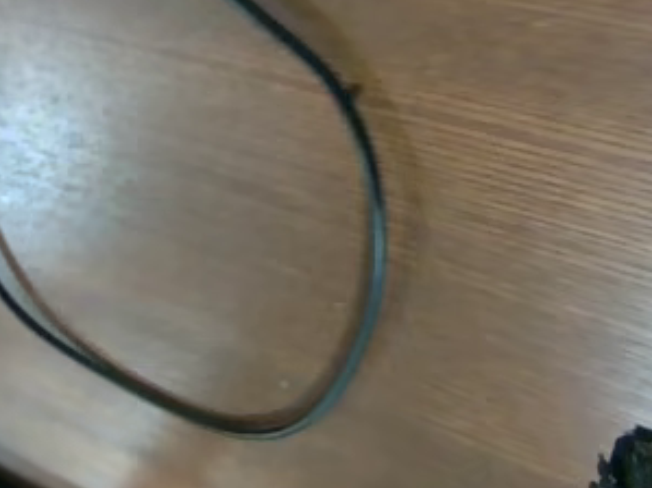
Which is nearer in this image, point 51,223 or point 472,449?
point 472,449

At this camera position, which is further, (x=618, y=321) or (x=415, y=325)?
(x=415, y=325)

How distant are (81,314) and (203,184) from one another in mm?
96

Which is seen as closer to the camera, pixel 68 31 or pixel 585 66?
pixel 585 66

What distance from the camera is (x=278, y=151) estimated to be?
0.722 ft

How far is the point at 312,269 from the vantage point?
0.771 feet

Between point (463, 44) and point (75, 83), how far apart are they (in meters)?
0.134

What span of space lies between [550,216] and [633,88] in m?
0.040

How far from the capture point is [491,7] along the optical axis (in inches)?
7.00

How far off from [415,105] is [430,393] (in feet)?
0.321

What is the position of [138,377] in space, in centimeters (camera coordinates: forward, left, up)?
(29.5, 7.9, -5.6)

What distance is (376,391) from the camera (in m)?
0.248

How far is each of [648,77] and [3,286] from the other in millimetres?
262

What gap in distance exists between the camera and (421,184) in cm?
20.7

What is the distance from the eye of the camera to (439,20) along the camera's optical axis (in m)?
0.184

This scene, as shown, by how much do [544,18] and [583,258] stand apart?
0.066m

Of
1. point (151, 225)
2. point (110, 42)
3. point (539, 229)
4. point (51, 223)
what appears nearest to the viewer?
point (539, 229)

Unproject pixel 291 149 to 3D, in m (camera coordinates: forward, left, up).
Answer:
(0.218, 0.011, 0.029)

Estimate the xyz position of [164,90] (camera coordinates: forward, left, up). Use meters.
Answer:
(0.225, 0.053, 0.050)

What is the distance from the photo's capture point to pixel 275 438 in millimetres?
278

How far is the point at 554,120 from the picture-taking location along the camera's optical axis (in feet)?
0.607

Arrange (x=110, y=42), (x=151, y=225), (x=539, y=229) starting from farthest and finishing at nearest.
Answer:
1. (x=151, y=225)
2. (x=110, y=42)
3. (x=539, y=229)

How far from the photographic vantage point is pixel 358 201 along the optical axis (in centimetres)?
21.7
